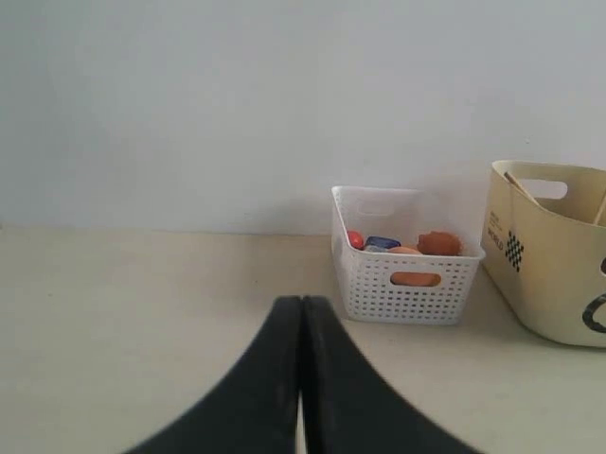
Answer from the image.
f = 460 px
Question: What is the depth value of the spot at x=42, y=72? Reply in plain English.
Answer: About 61.2 centimetres from the camera.

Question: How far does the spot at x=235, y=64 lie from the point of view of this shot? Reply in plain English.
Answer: 62.0 centimetres or so.

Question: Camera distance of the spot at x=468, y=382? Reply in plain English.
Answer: I'd estimate 43.4 centimetres.

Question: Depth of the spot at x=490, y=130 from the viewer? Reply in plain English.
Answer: Approximately 67.5 centimetres.

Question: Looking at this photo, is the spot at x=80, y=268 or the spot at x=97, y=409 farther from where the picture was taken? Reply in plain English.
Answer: The spot at x=80, y=268 is deeper.

